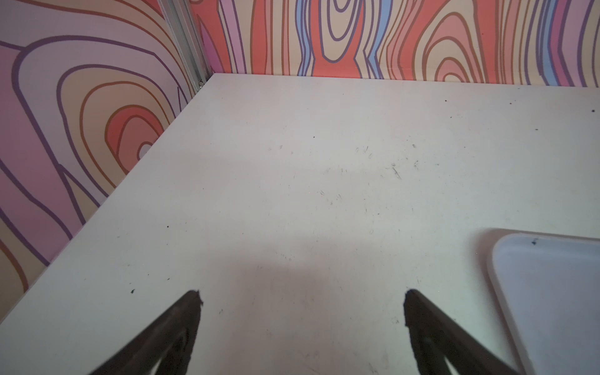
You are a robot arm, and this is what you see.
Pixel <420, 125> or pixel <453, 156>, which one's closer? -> pixel <453, 156>
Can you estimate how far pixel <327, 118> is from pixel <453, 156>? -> 6 inches
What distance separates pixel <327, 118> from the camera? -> 12 inches
